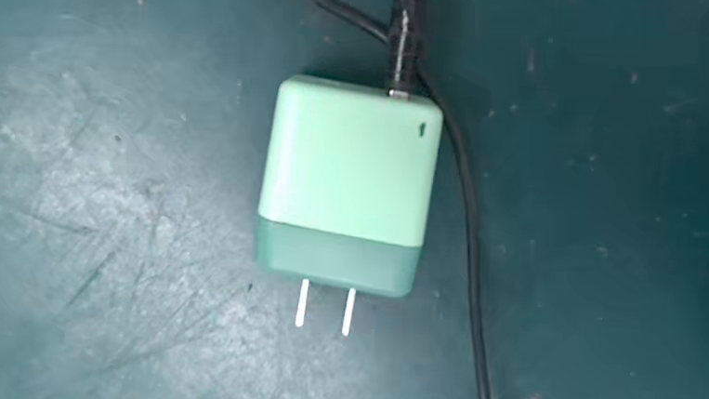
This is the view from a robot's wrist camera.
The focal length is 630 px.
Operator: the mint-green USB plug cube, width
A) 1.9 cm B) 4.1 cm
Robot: B)
